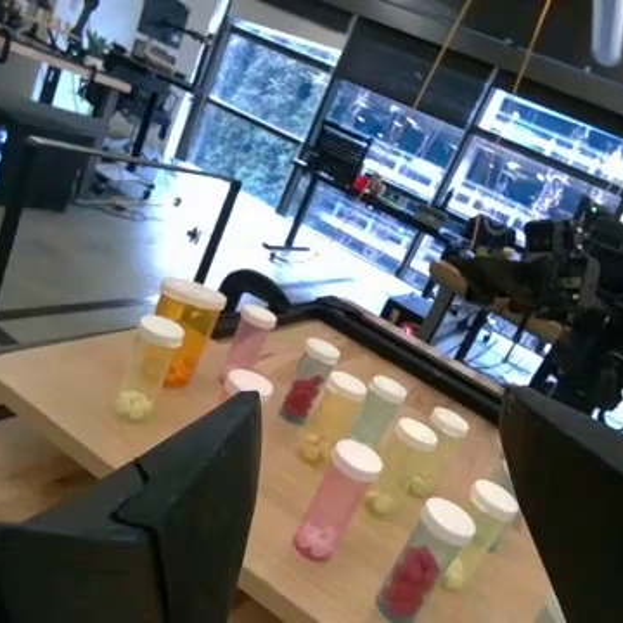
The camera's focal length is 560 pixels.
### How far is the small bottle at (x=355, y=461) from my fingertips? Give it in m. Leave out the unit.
0.181

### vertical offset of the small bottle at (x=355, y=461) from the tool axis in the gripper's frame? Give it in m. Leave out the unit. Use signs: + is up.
-0.109

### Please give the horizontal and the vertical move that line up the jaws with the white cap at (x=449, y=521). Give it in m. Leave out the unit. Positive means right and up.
(0.048, -0.130)

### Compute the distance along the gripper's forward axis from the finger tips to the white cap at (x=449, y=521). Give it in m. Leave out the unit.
0.124

